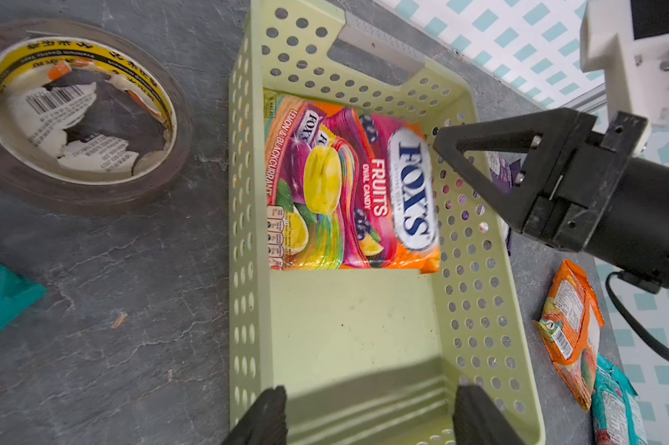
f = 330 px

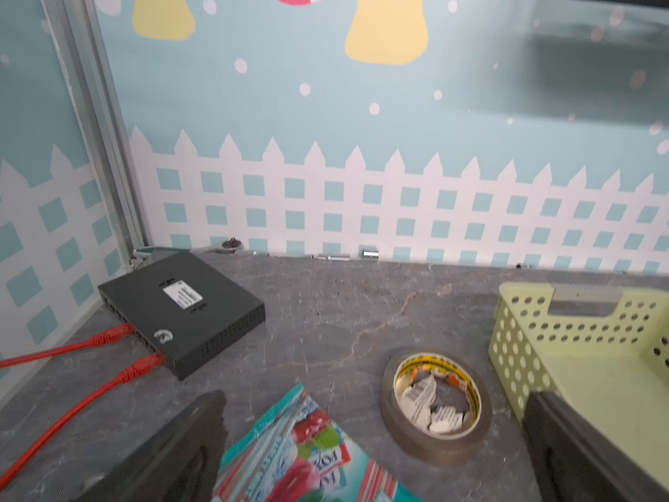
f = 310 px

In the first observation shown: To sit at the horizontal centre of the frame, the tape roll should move right.
